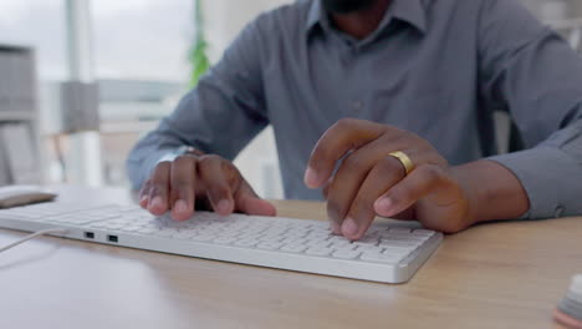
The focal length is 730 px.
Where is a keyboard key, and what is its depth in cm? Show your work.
Location: (381, 258)
Endpoints: (361, 257), (401, 259)
Size in the image = √((401 - 361)² + (259 - 257)²) = 40 px
Physical size ≈ 2.7 cm
Distance from the camera = focal length × physical size / size in the image = 730 × 2.7 / 40 = 49.3 cm
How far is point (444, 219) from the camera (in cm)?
58.9
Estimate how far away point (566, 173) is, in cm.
68.0
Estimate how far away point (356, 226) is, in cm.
53.5
